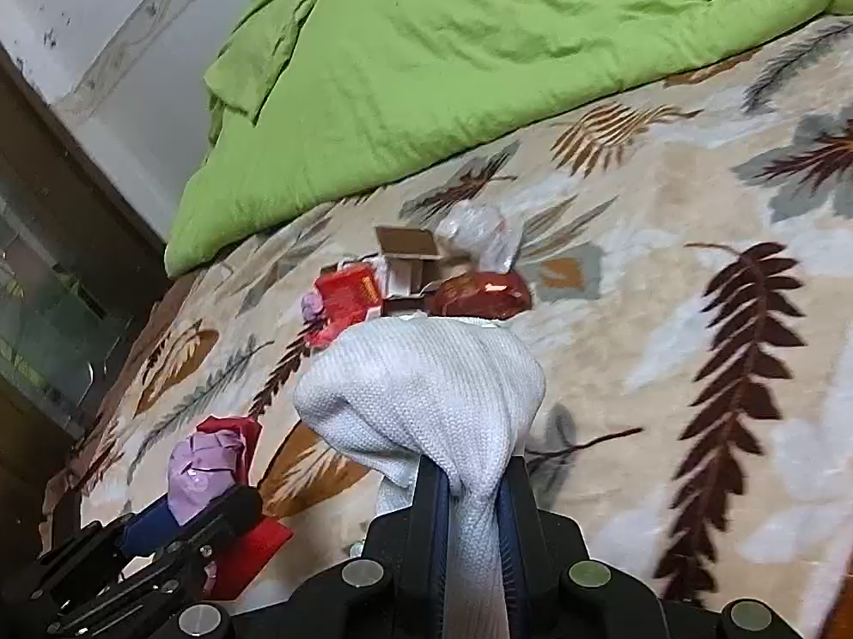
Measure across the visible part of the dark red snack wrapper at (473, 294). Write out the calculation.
True size ≈ 6.7 cm
Edge pixels: (431, 294), (531, 296)
Size in the image = sqrt((531 - 431)^2 + (296 - 294)^2) = 100 px
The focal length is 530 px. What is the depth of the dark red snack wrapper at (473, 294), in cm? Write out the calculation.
Distance from the camera = focal length * true size / size in the image = 530 * 6.7 / 100 = 35.5 cm
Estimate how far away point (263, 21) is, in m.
0.72
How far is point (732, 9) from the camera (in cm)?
45.1
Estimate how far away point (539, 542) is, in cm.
8.2
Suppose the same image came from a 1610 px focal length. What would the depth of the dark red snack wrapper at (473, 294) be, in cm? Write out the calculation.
Distance from the camera = focal length * true size / size in the image = 1610 * 6.7 / 100 = 107.9 cm
